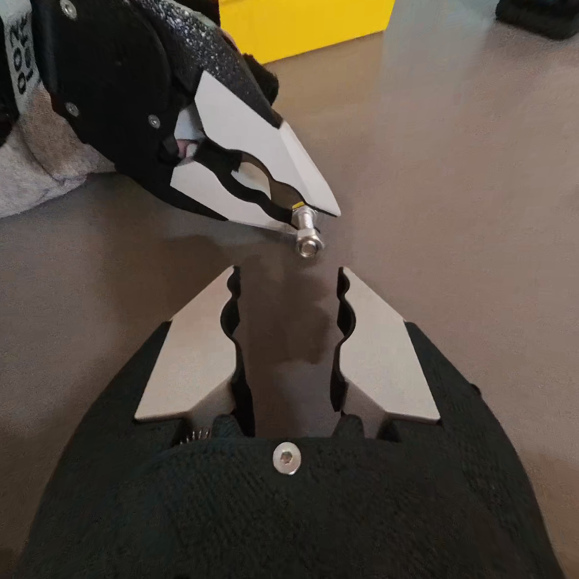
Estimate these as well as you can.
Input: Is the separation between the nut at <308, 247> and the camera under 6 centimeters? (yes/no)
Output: No.
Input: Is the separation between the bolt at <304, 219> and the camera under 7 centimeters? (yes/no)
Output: No.
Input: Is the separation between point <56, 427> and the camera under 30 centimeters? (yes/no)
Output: Yes.
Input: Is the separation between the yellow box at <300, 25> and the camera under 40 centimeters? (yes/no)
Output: Yes.
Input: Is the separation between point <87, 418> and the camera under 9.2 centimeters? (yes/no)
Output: Yes.
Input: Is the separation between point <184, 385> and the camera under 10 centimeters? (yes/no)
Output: Yes.
